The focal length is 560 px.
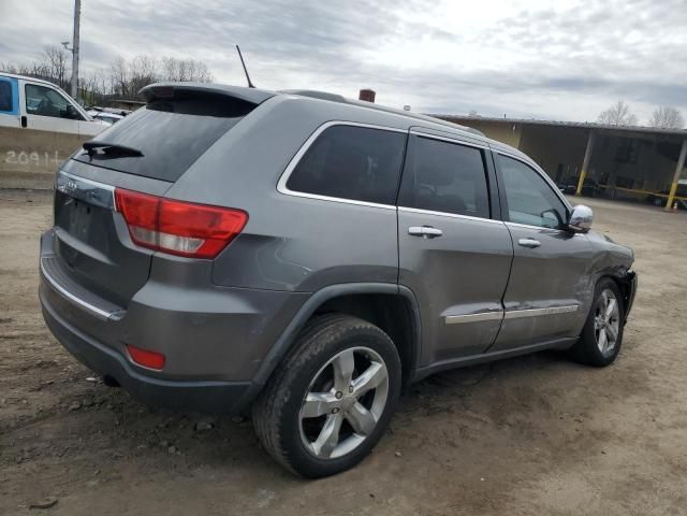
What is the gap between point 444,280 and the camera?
3193 millimetres

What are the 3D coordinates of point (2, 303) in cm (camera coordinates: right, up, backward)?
(-289, -39, -477)

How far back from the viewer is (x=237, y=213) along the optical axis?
2375 millimetres

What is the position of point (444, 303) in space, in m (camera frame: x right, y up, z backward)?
(0.59, -0.26, -3.24)

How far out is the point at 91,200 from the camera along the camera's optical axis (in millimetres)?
2658

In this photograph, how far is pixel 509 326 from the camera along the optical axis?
12.3ft

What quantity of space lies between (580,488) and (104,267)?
8.80 feet

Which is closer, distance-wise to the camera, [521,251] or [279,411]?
[279,411]

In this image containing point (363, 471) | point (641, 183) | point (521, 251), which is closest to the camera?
point (363, 471)

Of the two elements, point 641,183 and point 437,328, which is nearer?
point 437,328

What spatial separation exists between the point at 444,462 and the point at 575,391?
5.64 feet

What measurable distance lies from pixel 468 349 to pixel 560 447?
799mm

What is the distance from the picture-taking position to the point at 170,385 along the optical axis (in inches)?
93.9

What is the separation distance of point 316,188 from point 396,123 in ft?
2.48

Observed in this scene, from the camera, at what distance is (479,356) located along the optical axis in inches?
145

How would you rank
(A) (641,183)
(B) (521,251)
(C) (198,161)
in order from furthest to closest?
(A) (641,183) > (B) (521,251) > (C) (198,161)

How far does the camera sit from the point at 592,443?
3527 millimetres

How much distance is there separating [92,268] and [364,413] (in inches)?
59.9

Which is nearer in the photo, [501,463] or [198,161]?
[198,161]

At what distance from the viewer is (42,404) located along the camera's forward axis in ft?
10.7

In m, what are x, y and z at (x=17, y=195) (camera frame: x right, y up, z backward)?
(-6.04, 1.16, -10.41)

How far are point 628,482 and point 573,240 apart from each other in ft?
5.92

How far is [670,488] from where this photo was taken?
3092 millimetres
